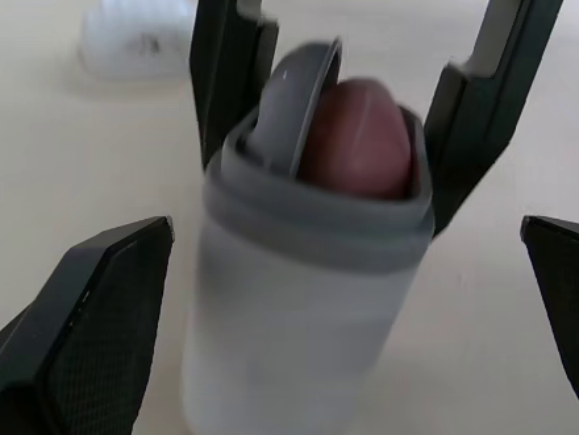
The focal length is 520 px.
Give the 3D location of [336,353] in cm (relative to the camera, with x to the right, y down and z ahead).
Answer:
(0.9, 2.6, 10.1)

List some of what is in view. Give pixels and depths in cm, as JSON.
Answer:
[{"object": "soap case", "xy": [294, 286], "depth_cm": 9.1}]

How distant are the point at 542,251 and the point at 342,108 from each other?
0.04m

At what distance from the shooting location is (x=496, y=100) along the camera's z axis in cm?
10.8

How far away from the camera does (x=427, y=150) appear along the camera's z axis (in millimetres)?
118

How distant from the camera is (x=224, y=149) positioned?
0.319 ft

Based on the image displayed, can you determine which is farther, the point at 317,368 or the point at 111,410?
the point at 317,368

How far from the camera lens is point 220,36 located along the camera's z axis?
0.12m

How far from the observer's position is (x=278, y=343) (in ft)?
0.32

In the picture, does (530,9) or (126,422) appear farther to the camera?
(530,9)

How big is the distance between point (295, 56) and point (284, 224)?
3.6cm

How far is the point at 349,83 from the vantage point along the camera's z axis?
10.1cm

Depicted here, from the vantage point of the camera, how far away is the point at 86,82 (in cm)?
23.9

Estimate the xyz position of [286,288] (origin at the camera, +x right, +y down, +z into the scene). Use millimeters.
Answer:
(0, 12, 91)

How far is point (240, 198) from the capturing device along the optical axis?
9.1 centimetres

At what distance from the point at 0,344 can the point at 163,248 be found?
0.03 meters

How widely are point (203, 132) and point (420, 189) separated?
55 millimetres
